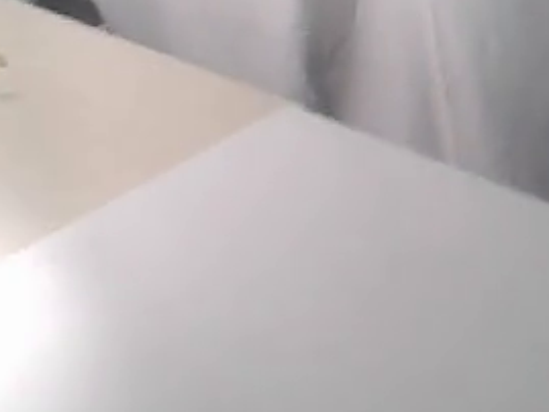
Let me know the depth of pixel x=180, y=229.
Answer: I'd say 114.9 cm.
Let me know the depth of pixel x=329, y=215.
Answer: I'd say 110.6 cm.
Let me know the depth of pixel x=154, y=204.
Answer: I'd say 121.6 cm.
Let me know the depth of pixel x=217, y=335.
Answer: I'd say 95.7 cm.
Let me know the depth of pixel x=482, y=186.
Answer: I'd say 109.2 cm.
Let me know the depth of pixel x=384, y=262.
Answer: I'd say 100.9 cm.
